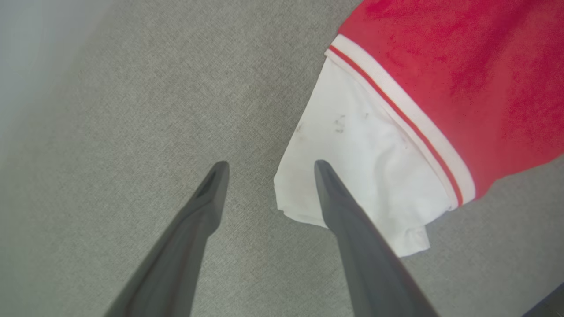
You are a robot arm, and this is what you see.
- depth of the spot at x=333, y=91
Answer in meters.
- It's 0.167m away.
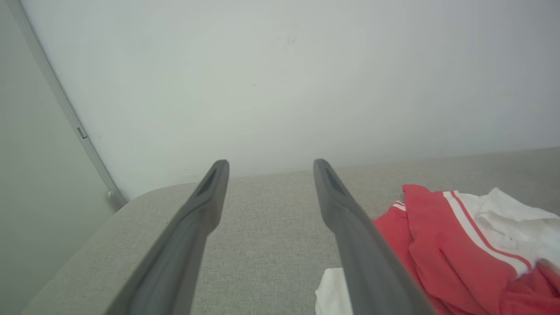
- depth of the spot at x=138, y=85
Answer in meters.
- It's 0.571m away.
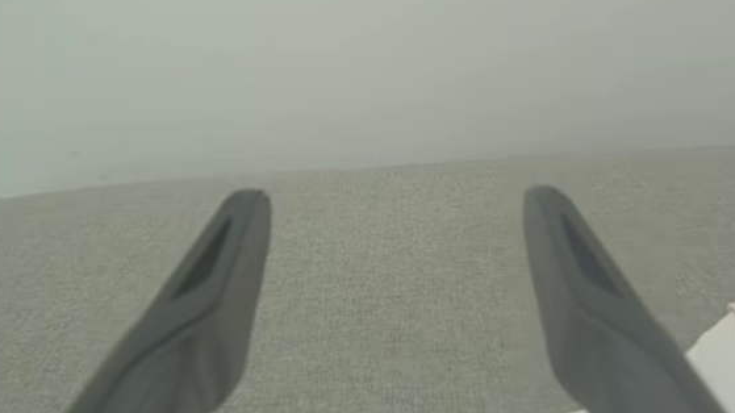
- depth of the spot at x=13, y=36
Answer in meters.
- It's 0.603m away.
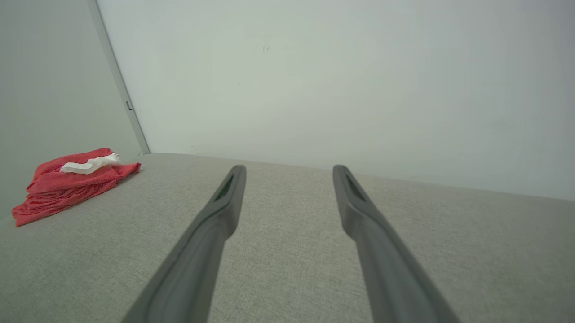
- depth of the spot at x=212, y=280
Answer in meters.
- It's 0.068m away.
